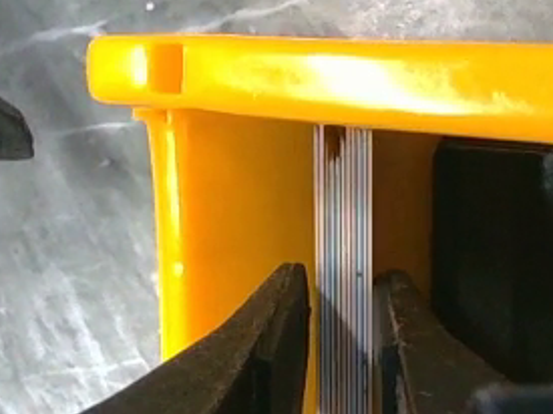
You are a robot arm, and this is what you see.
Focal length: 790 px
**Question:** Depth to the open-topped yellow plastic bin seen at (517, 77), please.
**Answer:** 0.086 meters

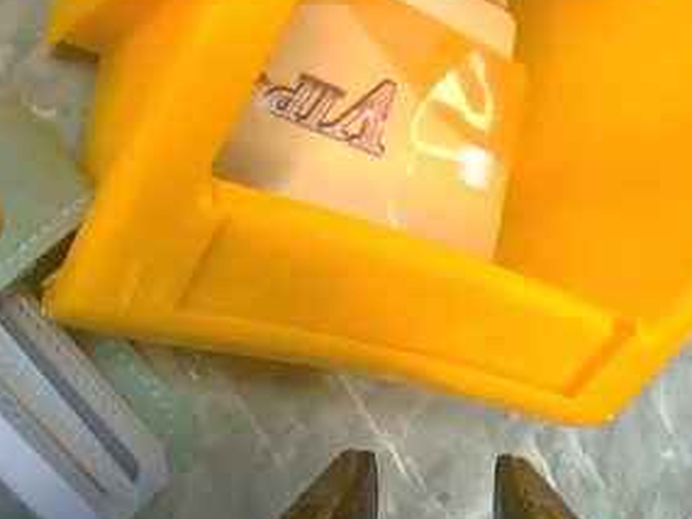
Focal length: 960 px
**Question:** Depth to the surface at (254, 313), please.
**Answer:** 0.149 meters

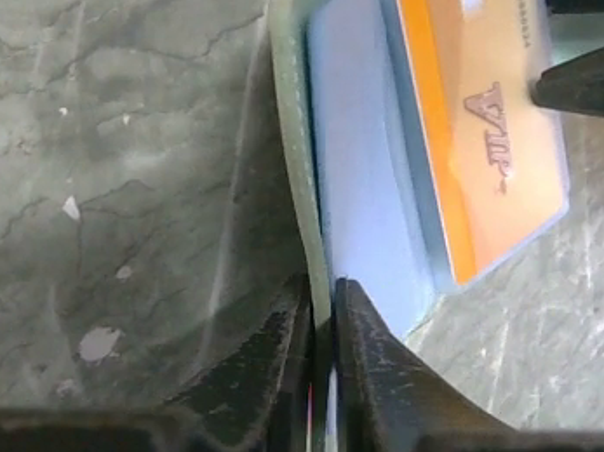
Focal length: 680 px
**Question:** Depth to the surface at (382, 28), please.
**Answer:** 0.168 meters

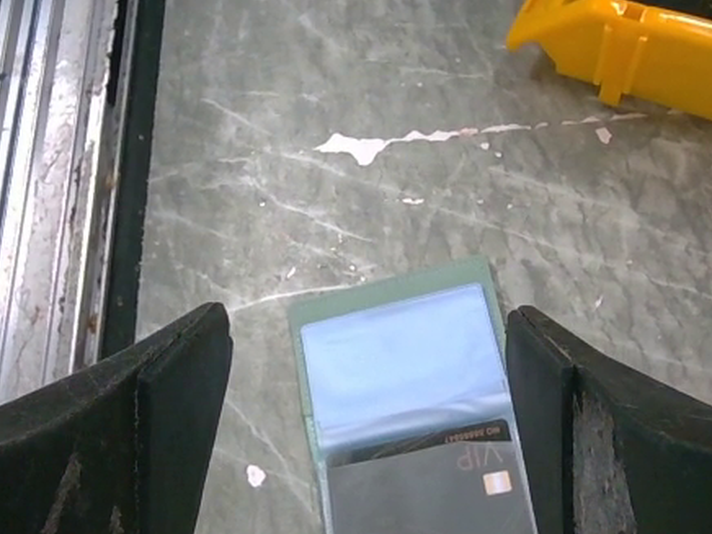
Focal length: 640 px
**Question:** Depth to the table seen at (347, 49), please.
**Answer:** 0.366 meters

